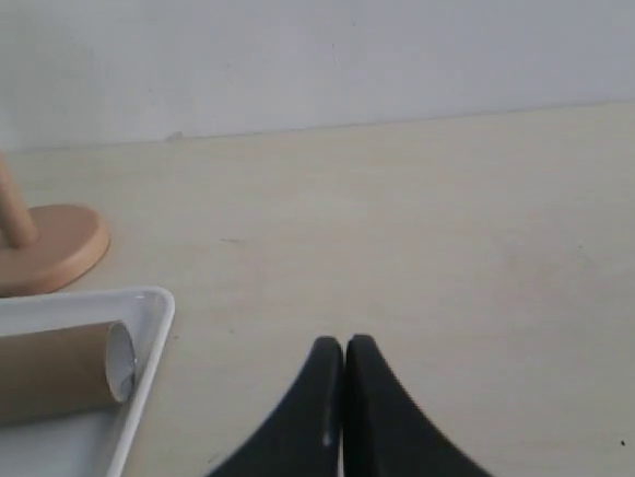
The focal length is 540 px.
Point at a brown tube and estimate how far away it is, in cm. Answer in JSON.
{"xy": [73, 369], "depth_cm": 31.1}
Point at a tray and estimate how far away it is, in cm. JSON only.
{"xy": [61, 466], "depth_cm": 30.8}
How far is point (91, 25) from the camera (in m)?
0.60
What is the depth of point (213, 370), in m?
0.36
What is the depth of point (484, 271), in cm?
42.0
